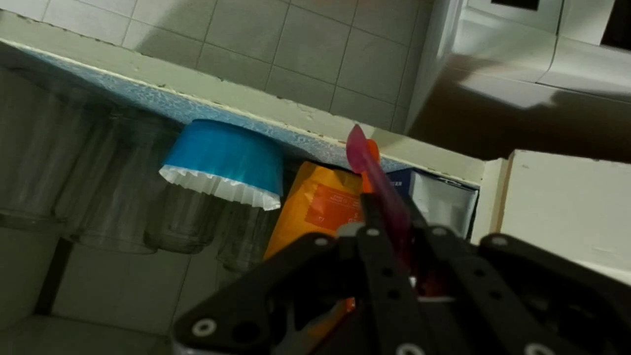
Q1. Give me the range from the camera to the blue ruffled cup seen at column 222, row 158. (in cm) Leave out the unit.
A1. 30.9

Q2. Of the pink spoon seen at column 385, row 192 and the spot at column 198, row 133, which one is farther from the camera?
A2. spot at column 198, row 133

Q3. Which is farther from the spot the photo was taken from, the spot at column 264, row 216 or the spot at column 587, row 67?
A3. spot at column 264, row 216

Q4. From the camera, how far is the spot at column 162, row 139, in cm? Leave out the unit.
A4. 36.8

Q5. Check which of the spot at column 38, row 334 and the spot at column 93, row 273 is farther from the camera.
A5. spot at column 93, row 273

